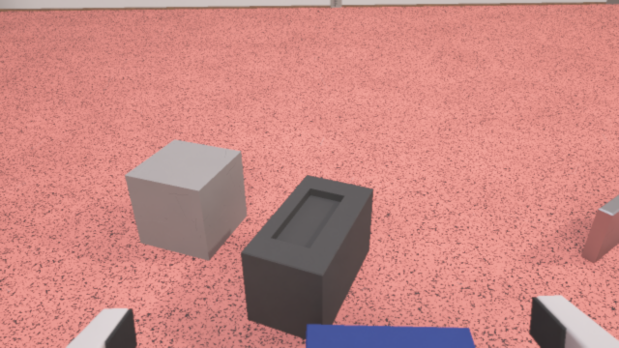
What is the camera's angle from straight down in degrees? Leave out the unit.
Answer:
60
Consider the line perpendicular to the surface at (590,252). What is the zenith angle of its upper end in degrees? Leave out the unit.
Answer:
90
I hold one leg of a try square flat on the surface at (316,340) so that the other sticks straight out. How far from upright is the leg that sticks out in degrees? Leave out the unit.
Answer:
0
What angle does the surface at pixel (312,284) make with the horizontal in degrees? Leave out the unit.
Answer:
90
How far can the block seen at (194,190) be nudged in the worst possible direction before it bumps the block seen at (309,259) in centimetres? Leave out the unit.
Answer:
4.1
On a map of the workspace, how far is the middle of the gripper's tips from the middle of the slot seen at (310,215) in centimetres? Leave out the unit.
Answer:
10.0
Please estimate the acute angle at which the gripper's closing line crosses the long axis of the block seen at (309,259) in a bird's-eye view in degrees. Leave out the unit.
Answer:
66
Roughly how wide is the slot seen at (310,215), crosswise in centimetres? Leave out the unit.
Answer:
1.9
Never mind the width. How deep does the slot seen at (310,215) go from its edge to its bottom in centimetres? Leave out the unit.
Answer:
0.4
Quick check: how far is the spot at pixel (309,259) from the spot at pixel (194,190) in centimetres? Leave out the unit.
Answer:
7.6
